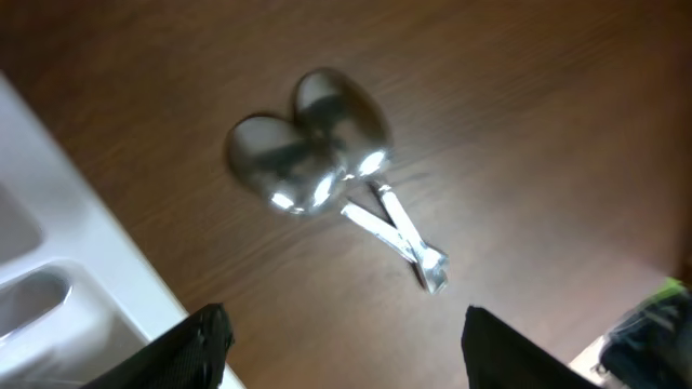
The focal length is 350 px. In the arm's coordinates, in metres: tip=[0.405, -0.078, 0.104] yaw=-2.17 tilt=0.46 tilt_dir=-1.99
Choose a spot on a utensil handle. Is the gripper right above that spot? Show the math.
Utensil handle: pixel (430, 269)
Where the gripper would land: (252, 194)
Gap right in the picture ~ 0.129 m
Gap up in the picture ~ -0.081 m
Picture right, in the arm's axes = (cos(yaw), sin(yaw)) = (cos(-2.17), sin(-2.17)) = (-0.564, -0.826)
Picture up, in the arm's axes = (-sin(yaw), cos(yaw)) = (0.826, -0.564)
Move = gap right * picture right + gap up * picture up = 0.129 * (-0.564, -0.826) + (-0.081) * (0.826, -0.564) = (-0.140, -0.061) m
New position = tip + move = (0.405, -0.078) + (-0.140, -0.061) = (0.265, -0.139) m
Length of the move = sqrt((-0.140)**2 + (-0.061)**2) = 0.153 m
Lined up (within 0.02 m)? 0.153 >= 0.02, so no
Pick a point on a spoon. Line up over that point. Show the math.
Spoon: pixel (337, 113)
Where the gripper would land: (252, 194)
Gap right in the picture ~ 0.049 m
Gap up in the picture ~ 0.041 m
Picture right, in the arm's axes = (cos(yaw), sin(yaw)) = (cos(-2.17), sin(-2.17)) = (-0.564, -0.826)
Picture up, in the arm's axes = (-sin(yaw), cos(yaw)) = (0.826, -0.564)
Move = gap right * picture right + gap up * picture up = 0.049 * (-0.564, -0.826) + 0.041 * (0.826, -0.564) = (0.006, -0.064) m
New position = tip + move = (0.405, -0.078) + (0.006, -0.064) = (0.411, -0.142) m
Length of the move = sqrt(0.006**2 + (-0.064)**2) = 0.064 m
Lined up already (within 0.02 m)? 0.064 >= 0.02, so no
